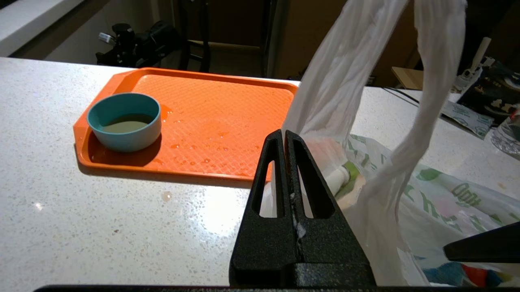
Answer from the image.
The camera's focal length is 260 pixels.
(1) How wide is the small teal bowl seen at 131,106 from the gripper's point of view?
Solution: ~114 mm
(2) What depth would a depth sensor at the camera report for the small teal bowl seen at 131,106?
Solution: ~483 mm
